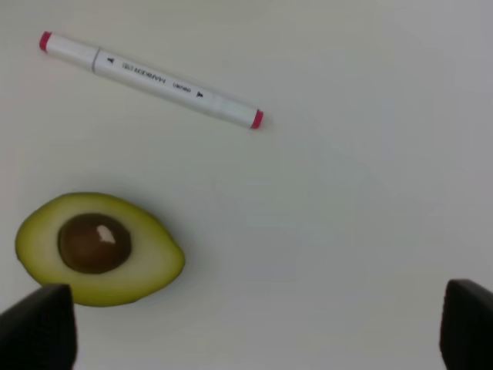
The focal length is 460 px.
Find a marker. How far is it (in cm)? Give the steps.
Pixel: (150, 79)
Edge pixels: (40, 39), (262, 122)
Apparent size = √((262 - 40)² + (122 - 39)²) = 237 px
True size ≈ 16.0 cm
Distance = focal length · true size / apparent size = 460 · 16.0 / 237 = 31.1 cm
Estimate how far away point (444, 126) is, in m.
0.381
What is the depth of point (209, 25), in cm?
35.7
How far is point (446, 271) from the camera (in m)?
0.351
